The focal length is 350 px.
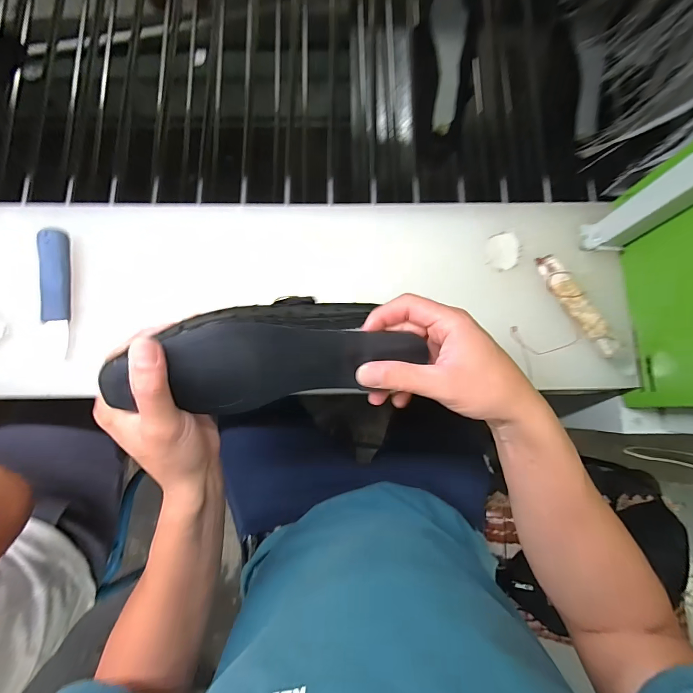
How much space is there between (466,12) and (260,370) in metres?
0.561

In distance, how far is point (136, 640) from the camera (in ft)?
1.017

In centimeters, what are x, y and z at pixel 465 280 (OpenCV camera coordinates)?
(14.6, -8.1, 43.0)

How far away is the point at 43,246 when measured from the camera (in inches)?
16.19

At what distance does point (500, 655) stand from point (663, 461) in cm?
119.1

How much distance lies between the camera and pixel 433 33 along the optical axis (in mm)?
485

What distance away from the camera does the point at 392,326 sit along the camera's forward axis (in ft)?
1.004

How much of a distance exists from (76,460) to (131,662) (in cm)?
32.3

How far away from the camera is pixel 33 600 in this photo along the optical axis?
0.448 meters

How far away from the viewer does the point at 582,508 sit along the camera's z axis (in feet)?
0.921

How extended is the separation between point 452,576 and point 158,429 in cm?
27.3

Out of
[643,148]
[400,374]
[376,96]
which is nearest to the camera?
[400,374]

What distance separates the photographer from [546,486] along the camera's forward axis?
0.966ft

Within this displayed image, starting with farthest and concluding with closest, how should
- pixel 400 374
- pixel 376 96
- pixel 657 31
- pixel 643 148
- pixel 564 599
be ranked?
pixel 376 96, pixel 643 148, pixel 657 31, pixel 564 599, pixel 400 374

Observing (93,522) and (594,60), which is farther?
(93,522)

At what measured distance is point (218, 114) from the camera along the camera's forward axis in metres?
0.749

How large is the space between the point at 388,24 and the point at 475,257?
0.724 meters

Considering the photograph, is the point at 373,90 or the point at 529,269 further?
the point at 373,90

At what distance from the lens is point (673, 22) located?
36.5 centimetres

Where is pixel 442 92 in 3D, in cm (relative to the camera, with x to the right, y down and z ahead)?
(13.2, -34.8, 47.9)

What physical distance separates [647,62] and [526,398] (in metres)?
0.434

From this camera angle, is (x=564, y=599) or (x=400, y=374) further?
(x=564, y=599)

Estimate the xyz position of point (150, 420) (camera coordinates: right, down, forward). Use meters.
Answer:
(-0.143, 0.054, 0.256)
